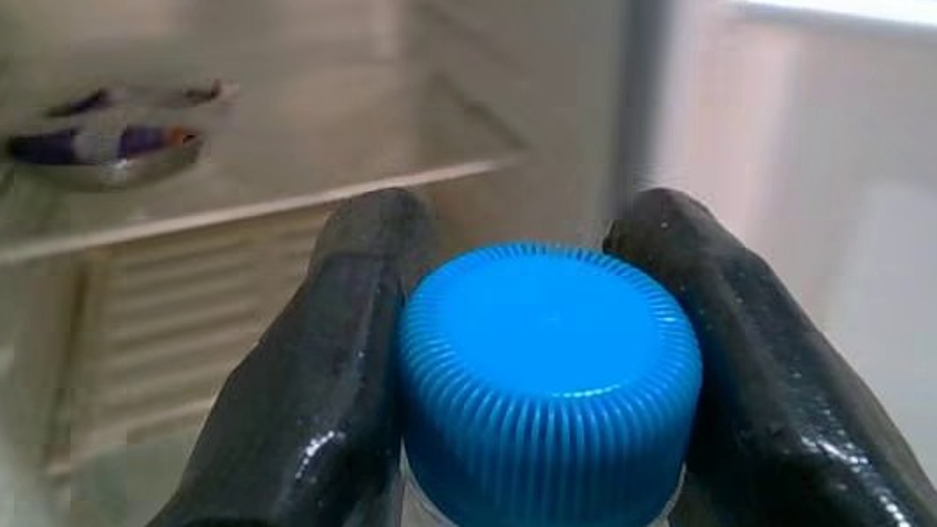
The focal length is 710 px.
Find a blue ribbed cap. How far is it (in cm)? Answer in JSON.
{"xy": [552, 371], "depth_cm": 6.4}
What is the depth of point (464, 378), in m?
0.064
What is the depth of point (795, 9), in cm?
28.4
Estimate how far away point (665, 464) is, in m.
0.065
